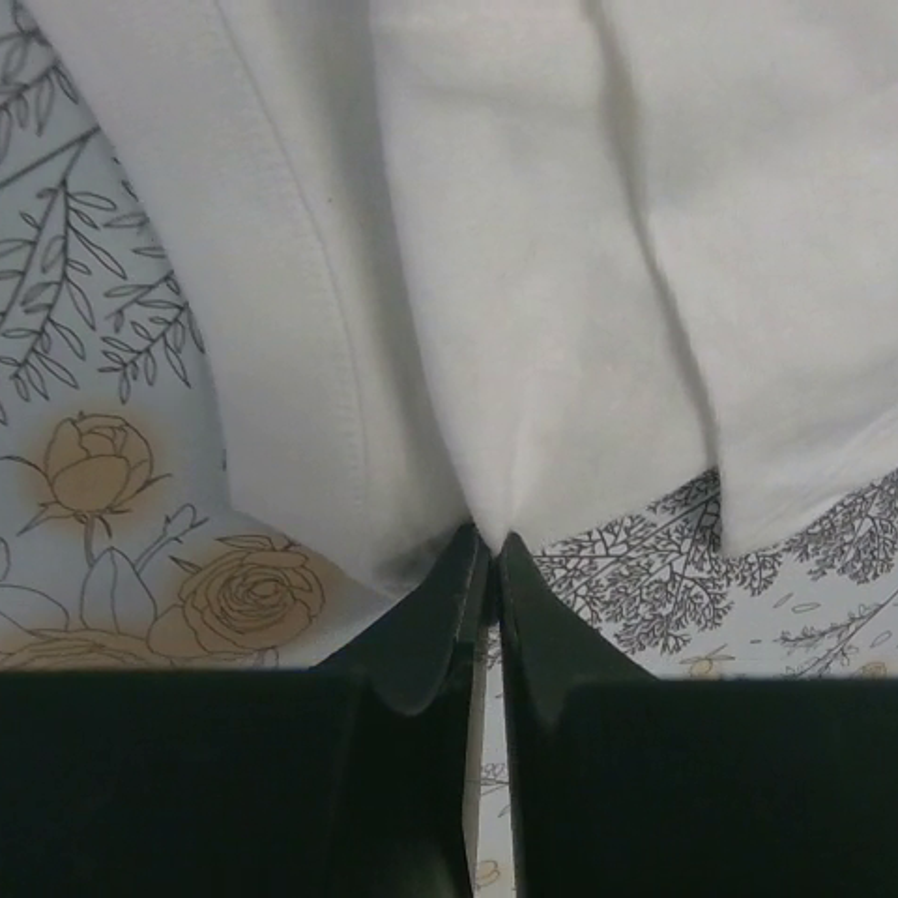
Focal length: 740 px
Which direction, right or left, would you tug the white fabric seen at x=766, y=232 to get it nearer the middle of the image?
Options: right | left
left
Which way should the gripper drift, right or left, to bump into the floral cloth seen at x=81, y=541?
Options: right | left
left
